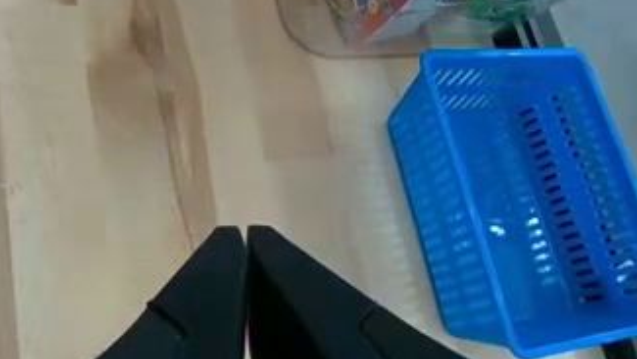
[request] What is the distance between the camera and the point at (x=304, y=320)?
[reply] Its depth is about 7.3 cm.
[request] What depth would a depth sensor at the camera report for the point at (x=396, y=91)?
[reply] Close to 40.0 cm.
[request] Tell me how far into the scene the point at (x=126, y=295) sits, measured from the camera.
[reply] The depth is 28.6 cm.
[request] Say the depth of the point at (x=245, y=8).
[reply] The camera is 37.0 cm from the point at (x=245, y=8).
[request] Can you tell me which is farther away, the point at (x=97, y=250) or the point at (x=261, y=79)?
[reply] The more distant is the point at (x=261, y=79).
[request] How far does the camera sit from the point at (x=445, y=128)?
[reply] About 33.3 cm.
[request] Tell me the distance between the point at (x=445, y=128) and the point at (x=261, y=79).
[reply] Roughly 10.2 cm in a straight line.
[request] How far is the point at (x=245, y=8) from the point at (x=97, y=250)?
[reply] Around 16.8 cm, point to point.
